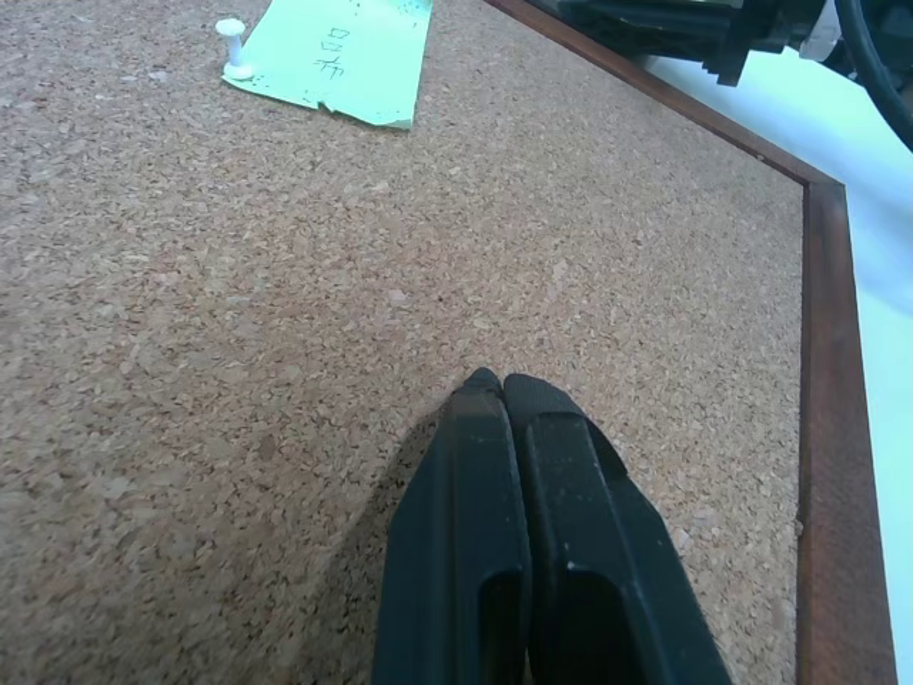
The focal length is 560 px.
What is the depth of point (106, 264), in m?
0.10
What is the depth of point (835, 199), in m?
0.23
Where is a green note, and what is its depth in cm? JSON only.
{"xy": [344, 56], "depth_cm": 17.0}
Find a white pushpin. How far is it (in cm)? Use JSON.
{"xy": [230, 29], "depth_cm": 13.4}
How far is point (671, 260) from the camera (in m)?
0.16
